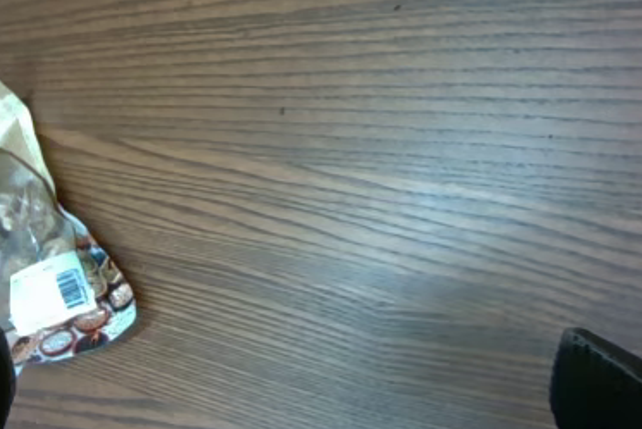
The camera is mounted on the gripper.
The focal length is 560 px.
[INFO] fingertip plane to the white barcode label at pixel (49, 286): 21.1 centimeters
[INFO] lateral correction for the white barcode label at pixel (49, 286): left: 14.6 centimeters
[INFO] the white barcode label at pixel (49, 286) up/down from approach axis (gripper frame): down: 15.1 centimeters
